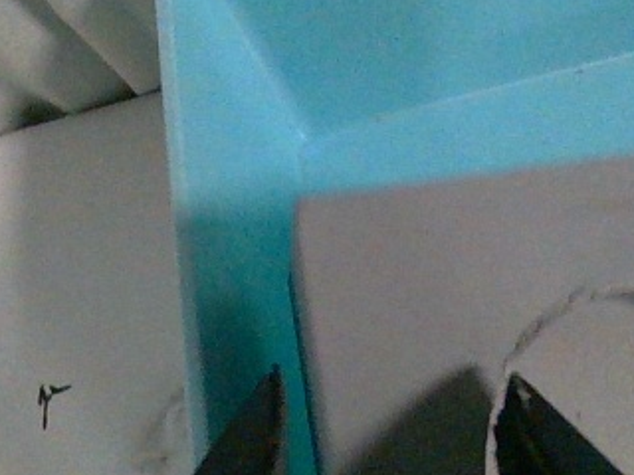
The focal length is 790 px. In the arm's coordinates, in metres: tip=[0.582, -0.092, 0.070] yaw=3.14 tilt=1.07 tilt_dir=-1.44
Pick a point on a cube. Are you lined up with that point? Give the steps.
Cube: at (623, 244)
Where the gripper would land, going straight down: (387, 412)
Gap right in the picture ≈ 0.035 m
Gap up in the picture ≈ 0.020 m
Picture right, in the arm's axes = (cos(yaw), sin(yaw)) = (cos(3.14), sin(3.14)) = (-1.000, 0.002)
Picture up, in the arm's axes = (-sin(yaw), cos(yaw)) = (-0.002, -1.000)
Move = gap right * picture right + gap up * picture up = 0.035 * (-1.000, 0.002) + 0.020 * (-0.002, -1.000) = (-0.035, -0.020) m
Target = tip + move = (0.582, -0.092) + (-0.035, -0.020) = (0.547, -0.112) m
Distance to move = sqrt((-0.035)^2 + (-0.020)^2) = 0.040 m
Lined up (within 0.02 m)? 0.040 >= 0.02, so no
